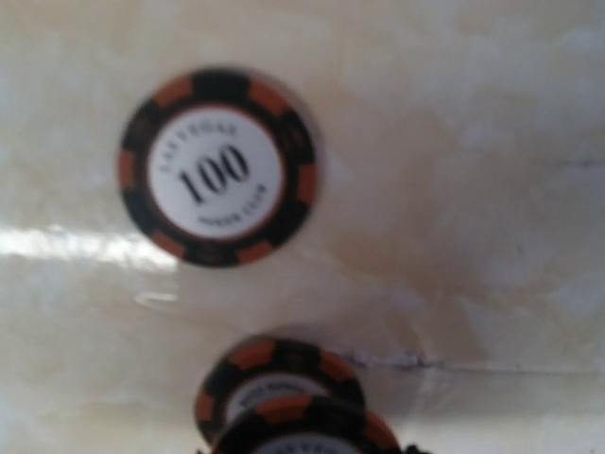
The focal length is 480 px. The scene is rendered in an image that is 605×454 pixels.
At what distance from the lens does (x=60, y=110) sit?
9.2 centimetres

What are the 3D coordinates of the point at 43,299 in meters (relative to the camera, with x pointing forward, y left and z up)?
(0.106, 0.060, -0.017)

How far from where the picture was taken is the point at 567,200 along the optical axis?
10.2cm

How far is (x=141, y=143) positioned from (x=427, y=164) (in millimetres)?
59

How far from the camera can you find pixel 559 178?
0.330ft

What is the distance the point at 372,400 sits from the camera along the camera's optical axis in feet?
0.38

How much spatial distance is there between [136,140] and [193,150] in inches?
0.47

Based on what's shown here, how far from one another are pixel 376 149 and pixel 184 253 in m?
0.05

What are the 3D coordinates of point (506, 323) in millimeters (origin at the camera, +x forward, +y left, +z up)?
(112, -51, -24)

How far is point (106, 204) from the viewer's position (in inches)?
3.90

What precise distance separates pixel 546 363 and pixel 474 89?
0.245 ft

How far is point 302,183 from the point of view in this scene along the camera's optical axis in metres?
0.10

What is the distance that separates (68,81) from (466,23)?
0.267ft

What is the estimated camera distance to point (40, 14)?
0.09 m

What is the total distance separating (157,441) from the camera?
120mm

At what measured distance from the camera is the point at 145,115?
0.306ft

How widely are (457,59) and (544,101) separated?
22mm

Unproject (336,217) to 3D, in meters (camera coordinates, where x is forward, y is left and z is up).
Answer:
(0.102, -0.008, 0.002)

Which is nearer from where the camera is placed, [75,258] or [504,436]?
[75,258]

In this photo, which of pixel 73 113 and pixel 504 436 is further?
pixel 504 436
